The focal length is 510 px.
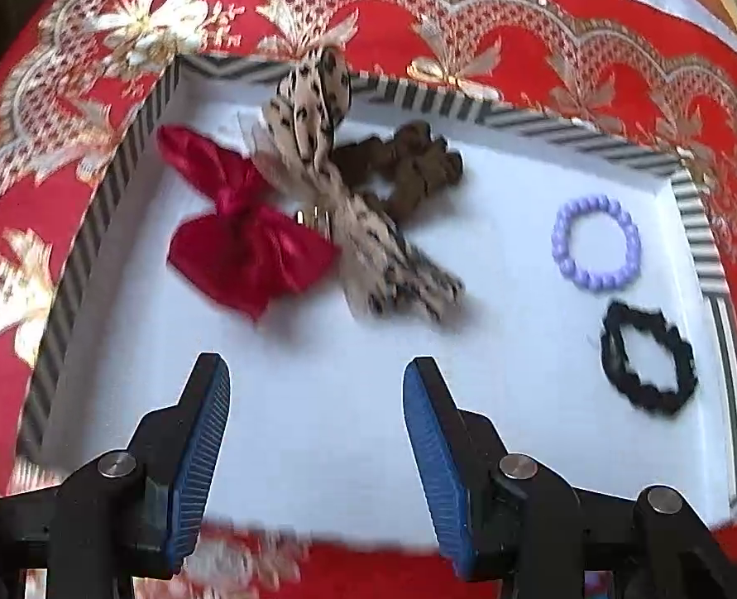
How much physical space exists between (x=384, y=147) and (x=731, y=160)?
1.145 feet

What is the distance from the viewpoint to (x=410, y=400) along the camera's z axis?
0.393 feet

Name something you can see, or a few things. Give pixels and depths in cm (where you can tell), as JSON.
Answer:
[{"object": "red bow", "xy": [238, 237], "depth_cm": 21.2}, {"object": "brown scrunchie", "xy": [411, 165], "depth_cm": 25.1}, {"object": "leopard-print bow", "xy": [344, 196], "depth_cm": 23.8}, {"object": "purple bead bracelet", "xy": [597, 242]}, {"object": "black scrunchie", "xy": [647, 358], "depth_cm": 25.4}]

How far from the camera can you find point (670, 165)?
0.953 feet

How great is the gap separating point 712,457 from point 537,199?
0.607 feet

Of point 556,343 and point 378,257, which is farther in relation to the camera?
point 556,343

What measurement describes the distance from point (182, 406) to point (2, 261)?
0.628ft

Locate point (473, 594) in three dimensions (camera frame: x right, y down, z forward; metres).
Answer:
(0.047, 0.126, 0.189)

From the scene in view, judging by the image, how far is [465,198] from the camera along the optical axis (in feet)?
0.91

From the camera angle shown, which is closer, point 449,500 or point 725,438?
point 449,500

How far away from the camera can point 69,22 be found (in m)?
0.29

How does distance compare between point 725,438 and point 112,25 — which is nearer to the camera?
point 725,438

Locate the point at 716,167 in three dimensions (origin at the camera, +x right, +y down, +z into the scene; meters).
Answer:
(0.305, -0.103, 0.356)

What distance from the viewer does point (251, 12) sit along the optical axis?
1.009ft

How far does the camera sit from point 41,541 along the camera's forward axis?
0.06 metres

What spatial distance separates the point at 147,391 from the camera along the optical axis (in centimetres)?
19.9

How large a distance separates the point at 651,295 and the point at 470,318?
0.12 metres

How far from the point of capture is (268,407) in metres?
0.21
